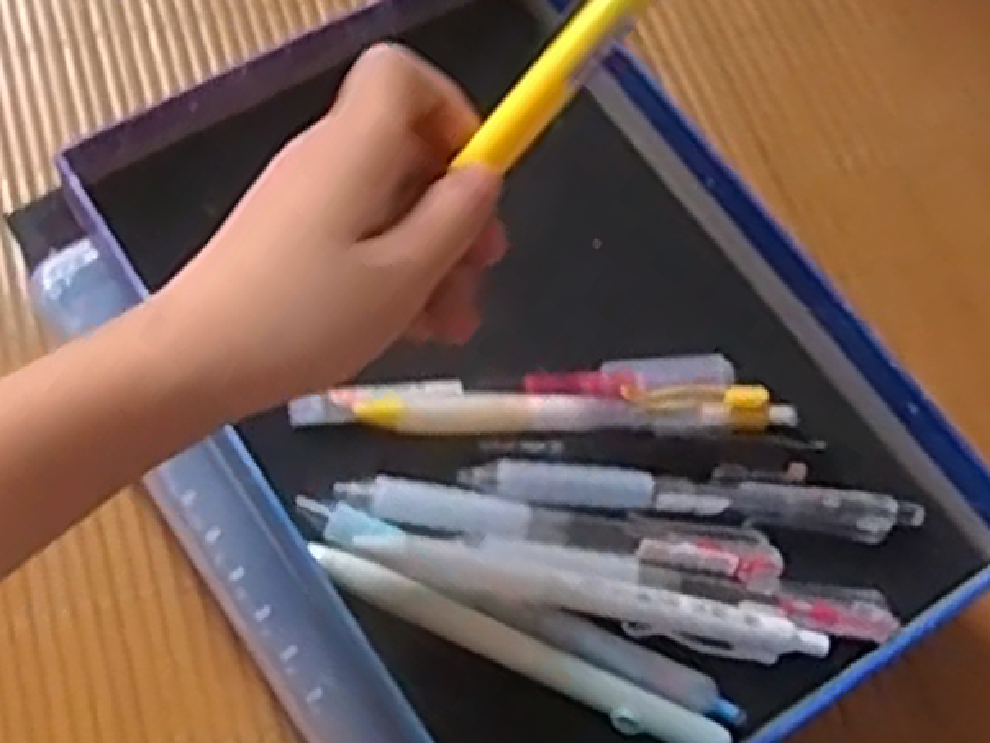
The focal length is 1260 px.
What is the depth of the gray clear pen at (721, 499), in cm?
38.7
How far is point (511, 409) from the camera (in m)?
0.386
